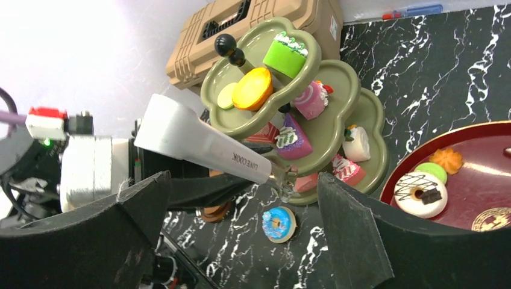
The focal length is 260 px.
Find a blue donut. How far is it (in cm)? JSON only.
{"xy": [277, 219], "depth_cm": 51.4}
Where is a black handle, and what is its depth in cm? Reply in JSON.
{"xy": [226, 48], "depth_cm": 33.2}
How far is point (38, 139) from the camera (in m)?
0.206
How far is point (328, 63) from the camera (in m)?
0.445
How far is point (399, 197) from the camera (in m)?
0.390
